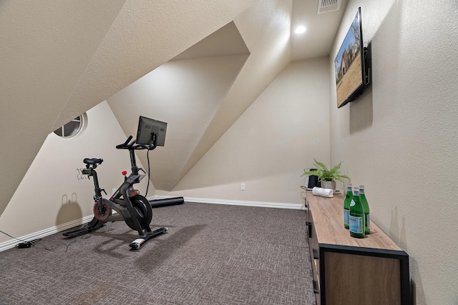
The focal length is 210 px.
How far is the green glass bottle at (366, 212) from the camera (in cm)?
124.3
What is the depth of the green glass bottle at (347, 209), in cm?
135.1
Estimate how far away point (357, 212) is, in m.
1.20
